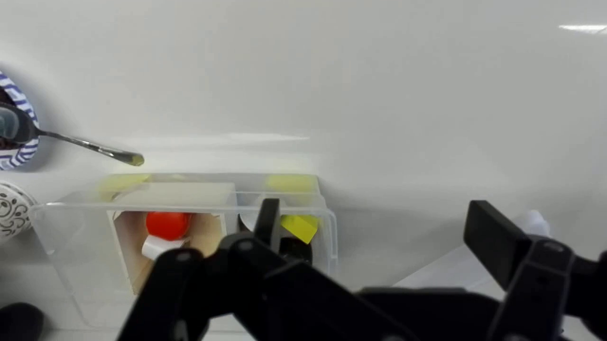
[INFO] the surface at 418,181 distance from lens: 0.454m
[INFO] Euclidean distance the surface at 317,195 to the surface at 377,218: 0.101m
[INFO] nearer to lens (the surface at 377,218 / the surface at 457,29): the surface at 457,29
